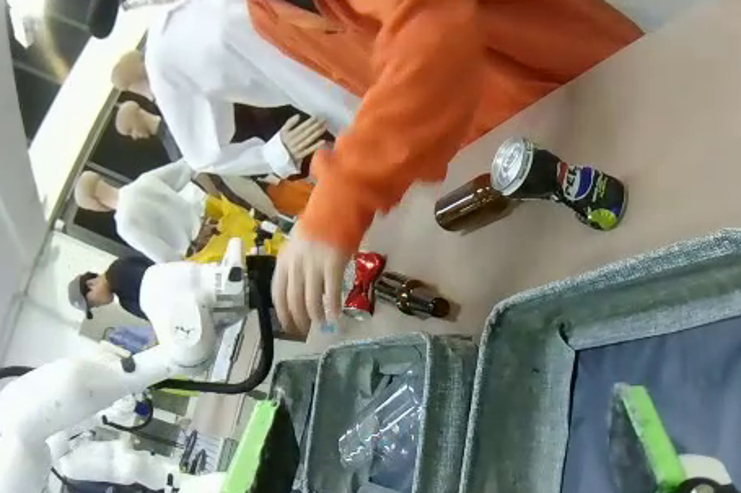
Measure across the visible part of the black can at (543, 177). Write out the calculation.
Physical span ≈ 13.7 cm
Endpoints: (493, 159), (623, 207)
Span in pixels = √((623 - 493)² + (207 - 159)²) = 139 px
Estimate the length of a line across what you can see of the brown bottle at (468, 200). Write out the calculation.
Physical span ≈ 6.1 cm
Endpoints: (461, 187), (483, 225)
Span in pixels = √((483 - 461)² + (225 - 187)²) = 44 px
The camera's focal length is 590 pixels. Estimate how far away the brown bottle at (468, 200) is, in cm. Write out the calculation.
Depth = focal length × physical span / span in pixels = 590 × 6.1 / 44 = 81.8 cm
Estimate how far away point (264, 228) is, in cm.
285.4
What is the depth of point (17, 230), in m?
4.21
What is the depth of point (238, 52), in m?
1.15
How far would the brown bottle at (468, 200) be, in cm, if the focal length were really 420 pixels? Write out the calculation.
Depth = focal length × physical span / span in pixels = 420 × 6.1 / 44 = 58.2 cm
